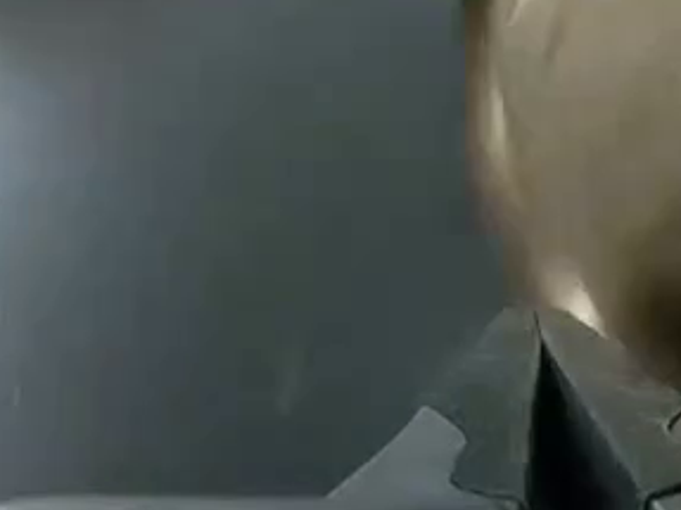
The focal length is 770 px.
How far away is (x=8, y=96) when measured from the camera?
16.0 centimetres

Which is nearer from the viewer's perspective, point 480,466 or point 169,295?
point 480,466

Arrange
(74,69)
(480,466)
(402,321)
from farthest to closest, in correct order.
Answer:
(74,69)
(402,321)
(480,466)

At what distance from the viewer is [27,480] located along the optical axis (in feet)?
0.419

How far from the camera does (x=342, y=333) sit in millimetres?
130

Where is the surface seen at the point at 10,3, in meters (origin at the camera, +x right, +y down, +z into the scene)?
(-0.067, -0.052, 0.169)

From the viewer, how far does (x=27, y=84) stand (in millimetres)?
161

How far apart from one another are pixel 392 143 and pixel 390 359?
1.62 inches

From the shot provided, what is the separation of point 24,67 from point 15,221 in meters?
0.034

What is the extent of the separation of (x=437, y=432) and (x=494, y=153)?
3.21 inches

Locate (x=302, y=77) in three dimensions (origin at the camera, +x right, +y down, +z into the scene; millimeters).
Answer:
(-7, -35, 151)

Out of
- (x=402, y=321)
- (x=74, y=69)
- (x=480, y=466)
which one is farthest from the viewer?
(x=74, y=69)

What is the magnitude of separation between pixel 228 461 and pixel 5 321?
1.86 inches

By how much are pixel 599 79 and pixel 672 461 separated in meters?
0.096

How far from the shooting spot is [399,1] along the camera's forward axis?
154 millimetres

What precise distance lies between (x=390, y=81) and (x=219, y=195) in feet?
0.127

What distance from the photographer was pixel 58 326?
5.44 inches

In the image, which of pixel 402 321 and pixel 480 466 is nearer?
pixel 480 466

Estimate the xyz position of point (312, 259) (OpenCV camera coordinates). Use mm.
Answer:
(-4, 1, 137)

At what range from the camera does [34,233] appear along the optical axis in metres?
0.148

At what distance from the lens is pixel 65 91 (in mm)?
158

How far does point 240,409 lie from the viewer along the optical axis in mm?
127
